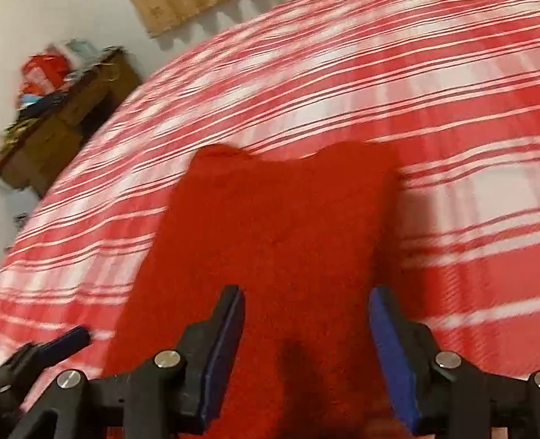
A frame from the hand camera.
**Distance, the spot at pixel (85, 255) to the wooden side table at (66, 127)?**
187.2 cm

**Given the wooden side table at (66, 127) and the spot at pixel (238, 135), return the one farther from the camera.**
the wooden side table at (66, 127)

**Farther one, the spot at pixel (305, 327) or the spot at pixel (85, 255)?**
the spot at pixel (85, 255)

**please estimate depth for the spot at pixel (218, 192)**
28.0 cm

